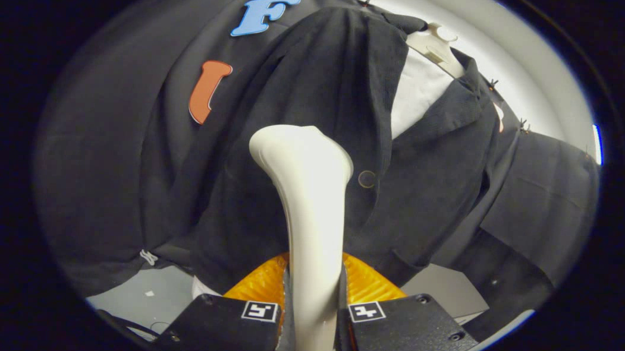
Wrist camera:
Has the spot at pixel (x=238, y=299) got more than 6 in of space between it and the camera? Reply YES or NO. NO
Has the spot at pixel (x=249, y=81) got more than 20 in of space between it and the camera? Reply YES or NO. NO
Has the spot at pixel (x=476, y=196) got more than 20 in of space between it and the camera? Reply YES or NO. NO
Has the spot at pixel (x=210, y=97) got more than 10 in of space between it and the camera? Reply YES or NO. YES
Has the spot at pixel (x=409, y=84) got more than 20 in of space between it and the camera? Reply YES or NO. NO
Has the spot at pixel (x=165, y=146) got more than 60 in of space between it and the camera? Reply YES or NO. NO
